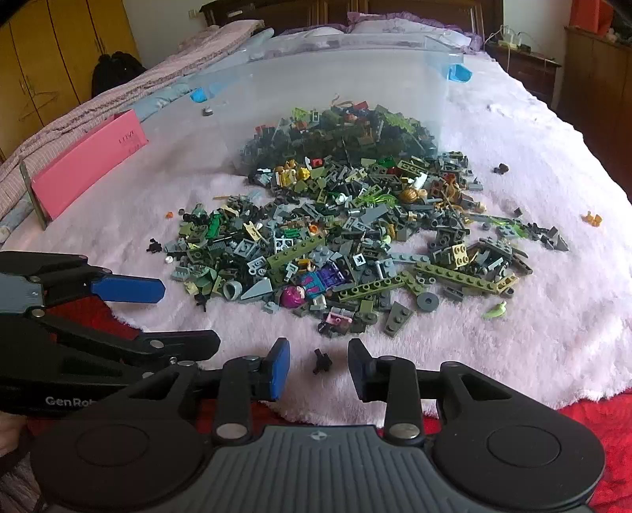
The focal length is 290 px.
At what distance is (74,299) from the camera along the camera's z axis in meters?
0.138

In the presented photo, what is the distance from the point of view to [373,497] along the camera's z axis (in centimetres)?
3.8

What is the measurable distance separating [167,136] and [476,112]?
2.076 ft

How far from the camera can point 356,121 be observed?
0.898ft

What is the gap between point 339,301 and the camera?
0.664ft

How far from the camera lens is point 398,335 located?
0.599 feet

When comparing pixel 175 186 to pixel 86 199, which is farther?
pixel 86 199

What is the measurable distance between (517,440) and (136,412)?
87 millimetres

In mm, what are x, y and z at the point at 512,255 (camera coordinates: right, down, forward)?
(154, -16, 198)

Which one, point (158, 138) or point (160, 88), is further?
point (160, 88)

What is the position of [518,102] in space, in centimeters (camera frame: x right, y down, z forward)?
(46.6, -40.7, 48.0)

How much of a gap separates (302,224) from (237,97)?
15.9 centimetres

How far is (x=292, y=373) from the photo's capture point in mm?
175

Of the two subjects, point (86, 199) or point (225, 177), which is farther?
point (86, 199)

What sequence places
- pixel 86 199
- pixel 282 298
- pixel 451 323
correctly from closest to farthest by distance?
pixel 451 323 → pixel 282 298 → pixel 86 199

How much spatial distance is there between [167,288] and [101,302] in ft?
0.257

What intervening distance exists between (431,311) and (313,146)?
0.714 ft

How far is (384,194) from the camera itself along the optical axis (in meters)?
0.270

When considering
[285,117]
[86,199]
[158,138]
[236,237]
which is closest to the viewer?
[236,237]

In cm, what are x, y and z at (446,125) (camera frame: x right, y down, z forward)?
(19.6, -23.1, 37.9)

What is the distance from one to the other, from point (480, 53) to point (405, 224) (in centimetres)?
156.0

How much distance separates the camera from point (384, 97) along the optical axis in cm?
24.8

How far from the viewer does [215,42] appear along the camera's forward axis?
1166mm
